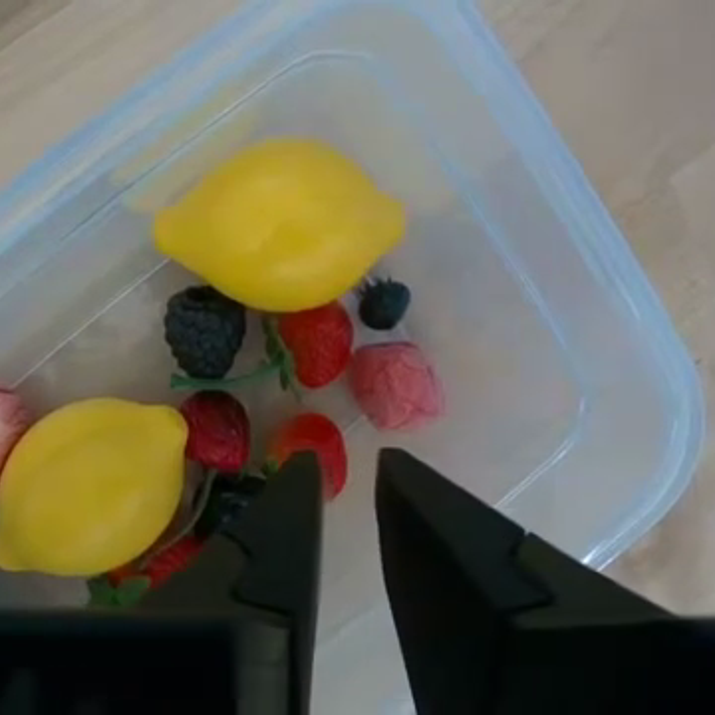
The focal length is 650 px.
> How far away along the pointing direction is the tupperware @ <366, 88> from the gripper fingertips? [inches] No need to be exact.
Something like 4 inches.
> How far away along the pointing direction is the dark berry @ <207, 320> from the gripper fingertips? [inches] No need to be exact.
Something like 3 inches.
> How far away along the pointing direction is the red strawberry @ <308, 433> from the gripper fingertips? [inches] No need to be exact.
Something like 3 inches.
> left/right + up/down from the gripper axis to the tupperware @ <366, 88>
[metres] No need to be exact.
You'd move 0.02 metres to the right and 0.07 metres up.
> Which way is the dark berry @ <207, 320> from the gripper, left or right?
left
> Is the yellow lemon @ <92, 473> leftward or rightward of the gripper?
Left, as far as I can tell.
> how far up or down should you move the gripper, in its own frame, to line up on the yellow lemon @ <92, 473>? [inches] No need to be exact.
The gripper should go 1 inch down.
